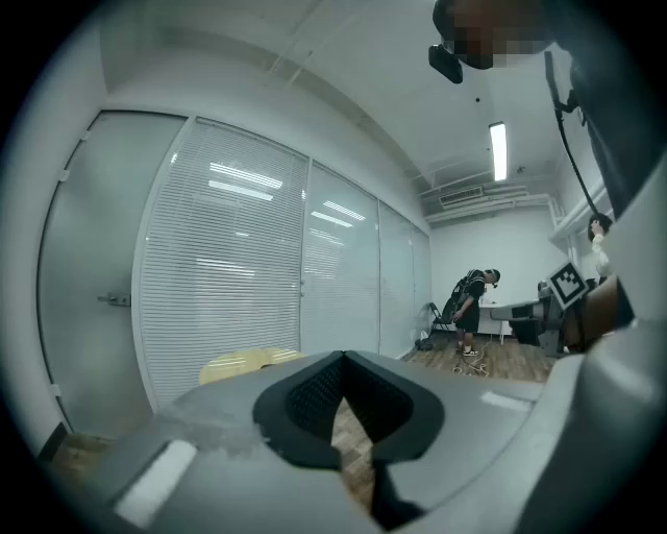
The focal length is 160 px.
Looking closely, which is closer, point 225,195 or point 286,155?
point 225,195

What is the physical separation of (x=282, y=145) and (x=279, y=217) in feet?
2.450

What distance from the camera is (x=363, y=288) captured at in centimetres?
181.2

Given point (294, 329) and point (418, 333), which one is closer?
point (294, 329)

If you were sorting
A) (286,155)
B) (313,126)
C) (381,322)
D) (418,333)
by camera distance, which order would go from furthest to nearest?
1. (418,333)
2. (381,322)
3. (313,126)
4. (286,155)

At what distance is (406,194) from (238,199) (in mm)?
3017

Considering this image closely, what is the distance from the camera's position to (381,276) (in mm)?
2059

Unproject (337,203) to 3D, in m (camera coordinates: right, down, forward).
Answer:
(0.008, -0.704, 1.630)

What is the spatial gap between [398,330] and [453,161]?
3.470 m

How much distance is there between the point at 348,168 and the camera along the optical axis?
1.776 meters

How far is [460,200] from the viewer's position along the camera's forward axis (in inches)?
117.81

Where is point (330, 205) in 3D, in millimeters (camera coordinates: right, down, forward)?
(-57, -656, 1571)

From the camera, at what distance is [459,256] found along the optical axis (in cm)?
318.3

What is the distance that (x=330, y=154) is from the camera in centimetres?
159.6

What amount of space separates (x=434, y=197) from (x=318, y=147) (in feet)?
10.508

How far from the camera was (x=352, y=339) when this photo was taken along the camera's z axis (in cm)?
166.2

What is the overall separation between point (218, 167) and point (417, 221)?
342.8 centimetres

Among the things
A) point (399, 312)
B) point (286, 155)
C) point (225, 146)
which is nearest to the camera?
point (225, 146)

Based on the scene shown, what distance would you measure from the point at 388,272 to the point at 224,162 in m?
2.203

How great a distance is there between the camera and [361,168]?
76.46 inches

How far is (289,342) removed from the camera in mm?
1199

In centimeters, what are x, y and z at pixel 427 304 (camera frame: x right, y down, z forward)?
(209.1, 80.7, 326.4)

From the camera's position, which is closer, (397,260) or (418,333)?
(397,260)
